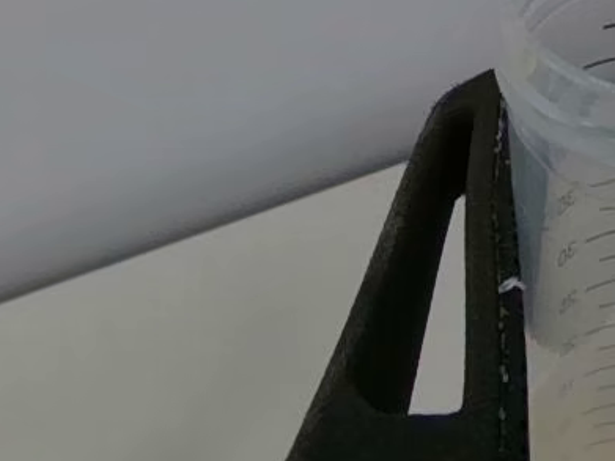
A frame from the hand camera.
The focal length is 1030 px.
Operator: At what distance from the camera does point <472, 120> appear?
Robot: 4.7 in
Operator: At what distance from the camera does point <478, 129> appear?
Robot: 4.6 in
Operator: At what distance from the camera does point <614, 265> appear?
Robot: 4.0 in
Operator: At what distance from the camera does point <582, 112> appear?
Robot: 3.7 in
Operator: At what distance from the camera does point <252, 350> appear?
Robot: 11.1 in
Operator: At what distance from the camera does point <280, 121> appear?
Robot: 12.4 in
